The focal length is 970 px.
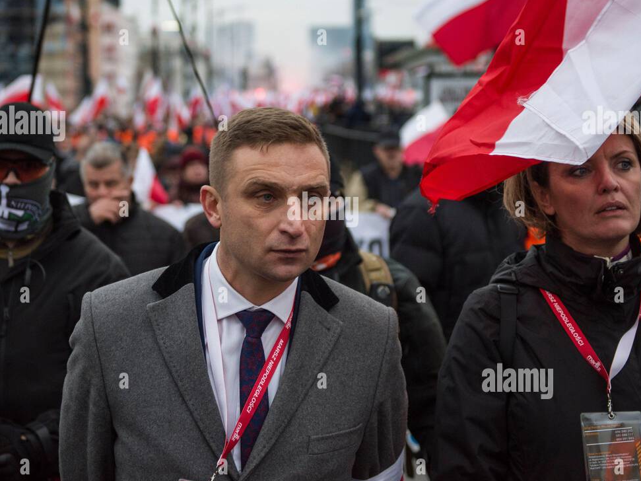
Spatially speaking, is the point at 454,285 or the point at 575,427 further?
the point at 454,285

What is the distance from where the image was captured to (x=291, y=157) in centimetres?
275

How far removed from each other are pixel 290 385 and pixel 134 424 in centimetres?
45

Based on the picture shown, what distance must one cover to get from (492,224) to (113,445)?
3.55 meters

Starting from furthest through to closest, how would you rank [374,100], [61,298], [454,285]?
[374,100], [454,285], [61,298]

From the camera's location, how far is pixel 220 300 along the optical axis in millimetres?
2841

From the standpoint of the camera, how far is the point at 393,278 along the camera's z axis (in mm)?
4511

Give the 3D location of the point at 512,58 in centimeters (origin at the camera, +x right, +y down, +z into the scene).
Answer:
(64, -61, 324)

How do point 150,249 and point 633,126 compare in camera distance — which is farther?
point 150,249

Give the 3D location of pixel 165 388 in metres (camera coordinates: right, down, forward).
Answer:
(-0.43, 0.41, 2.73)

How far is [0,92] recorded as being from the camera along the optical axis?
48.0 ft

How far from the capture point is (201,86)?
5.10 meters

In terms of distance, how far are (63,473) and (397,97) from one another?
48174mm

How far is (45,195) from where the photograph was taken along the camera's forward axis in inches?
171

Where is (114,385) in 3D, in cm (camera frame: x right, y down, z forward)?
(-58, 41, 276)

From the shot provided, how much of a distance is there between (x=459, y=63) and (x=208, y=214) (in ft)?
19.8

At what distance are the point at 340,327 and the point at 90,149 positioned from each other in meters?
4.05

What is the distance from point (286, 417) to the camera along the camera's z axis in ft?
8.81

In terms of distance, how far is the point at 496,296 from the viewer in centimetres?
294

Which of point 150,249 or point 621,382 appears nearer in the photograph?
point 621,382

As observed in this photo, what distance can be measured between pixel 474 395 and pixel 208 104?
2.73 meters

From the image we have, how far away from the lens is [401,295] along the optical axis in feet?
14.5

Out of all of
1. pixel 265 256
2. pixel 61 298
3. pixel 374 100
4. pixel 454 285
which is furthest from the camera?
pixel 374 100
